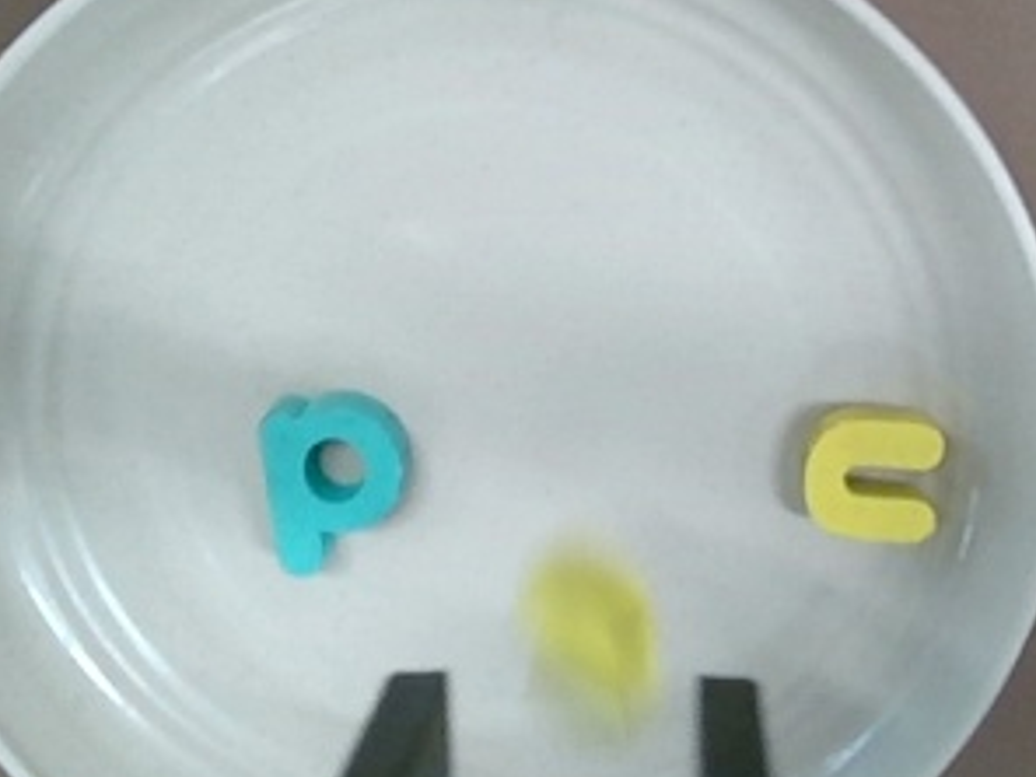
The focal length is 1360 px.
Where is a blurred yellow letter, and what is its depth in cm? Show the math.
Pixel: (586, 628)
Endpoints: (534, 656), (651, 619)
Size in the image = √((651 - 534)² + (656 - 619)²) = 123 px
Physical size ≈ 2.3 cm
Depth = focal length · physical size / size in the image = 1360 · 2.3 / 123 = 25.4 cm
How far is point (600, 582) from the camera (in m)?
0.253
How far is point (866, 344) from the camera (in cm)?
24.2
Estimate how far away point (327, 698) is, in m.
0.257
